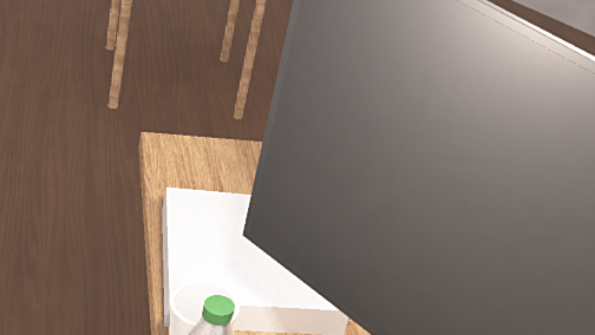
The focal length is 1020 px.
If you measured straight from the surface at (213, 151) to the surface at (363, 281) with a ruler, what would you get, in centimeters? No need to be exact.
57 cm
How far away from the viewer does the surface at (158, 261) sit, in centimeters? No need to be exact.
128 cm
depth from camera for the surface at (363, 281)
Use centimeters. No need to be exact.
99 cm
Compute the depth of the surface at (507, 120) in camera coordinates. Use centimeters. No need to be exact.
83 cm
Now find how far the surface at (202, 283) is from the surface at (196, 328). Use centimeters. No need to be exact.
10 cm
